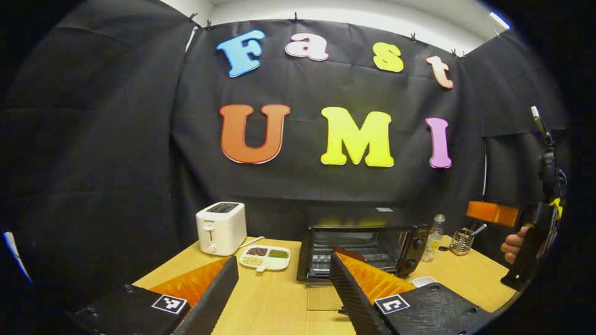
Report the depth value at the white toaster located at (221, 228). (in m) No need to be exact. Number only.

0.52

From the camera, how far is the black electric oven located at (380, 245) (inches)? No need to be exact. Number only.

22

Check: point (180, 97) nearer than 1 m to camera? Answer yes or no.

yes

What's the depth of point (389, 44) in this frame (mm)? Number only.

850

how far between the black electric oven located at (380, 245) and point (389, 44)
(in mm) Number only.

1207

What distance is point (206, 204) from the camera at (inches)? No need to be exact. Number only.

32

